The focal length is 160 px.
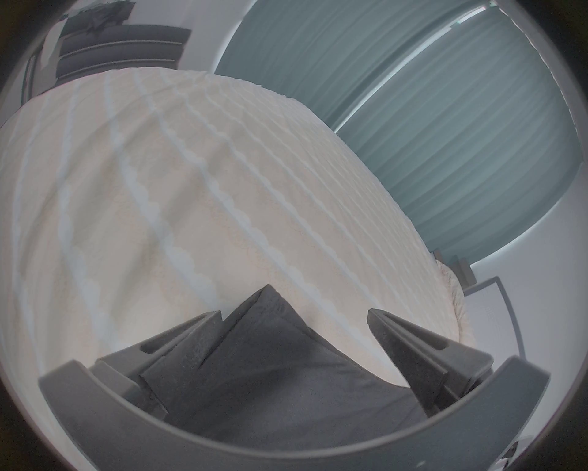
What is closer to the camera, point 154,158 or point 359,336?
point 154,158

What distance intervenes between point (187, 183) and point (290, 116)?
531 mm

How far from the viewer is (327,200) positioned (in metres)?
0.306

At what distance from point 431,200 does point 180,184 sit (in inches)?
60.39

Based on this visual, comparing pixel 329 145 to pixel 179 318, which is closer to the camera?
pixel 179 318

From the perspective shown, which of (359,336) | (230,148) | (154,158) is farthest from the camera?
(230,148)

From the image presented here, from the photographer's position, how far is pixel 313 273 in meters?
0.188

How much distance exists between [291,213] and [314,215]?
0.049m

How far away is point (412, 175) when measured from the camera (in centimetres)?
101.0

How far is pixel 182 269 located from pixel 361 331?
22.1 cm

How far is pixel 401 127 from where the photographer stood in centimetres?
87.6

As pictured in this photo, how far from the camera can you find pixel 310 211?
252 millimetres

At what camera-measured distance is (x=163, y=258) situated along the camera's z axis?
10.3cm

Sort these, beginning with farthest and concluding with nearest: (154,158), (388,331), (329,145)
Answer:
(329,145)
(154,158)
(388,331)

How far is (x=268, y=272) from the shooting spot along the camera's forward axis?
154 mm

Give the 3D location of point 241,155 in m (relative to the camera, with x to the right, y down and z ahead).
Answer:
(-0.080, -0.121, 0.220)

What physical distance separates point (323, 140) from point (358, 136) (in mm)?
740

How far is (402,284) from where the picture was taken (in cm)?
33.9

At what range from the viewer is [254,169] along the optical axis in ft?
0.729

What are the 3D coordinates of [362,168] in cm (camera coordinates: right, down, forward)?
(34.8, -34.0, 73.5)

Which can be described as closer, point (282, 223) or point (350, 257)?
point (282, 223)

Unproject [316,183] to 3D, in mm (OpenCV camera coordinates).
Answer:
(48, -108, 318)

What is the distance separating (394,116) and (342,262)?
1.273 m
